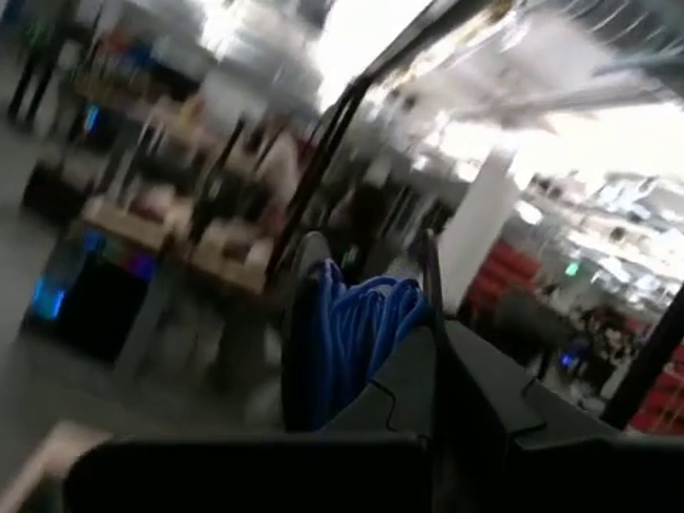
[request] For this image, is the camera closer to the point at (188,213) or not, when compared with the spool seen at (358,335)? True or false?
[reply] false
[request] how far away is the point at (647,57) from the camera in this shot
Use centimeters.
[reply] approximately 236.4 centimeters
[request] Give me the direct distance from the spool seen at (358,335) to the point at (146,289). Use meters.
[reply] approximately 2.211 meters
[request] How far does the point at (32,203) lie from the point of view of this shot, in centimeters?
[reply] approximately 342.0 centimeters
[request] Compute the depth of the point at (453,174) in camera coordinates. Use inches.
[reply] approximately 222.7 inches
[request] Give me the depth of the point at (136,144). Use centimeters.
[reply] approximately 398.8 centimeters
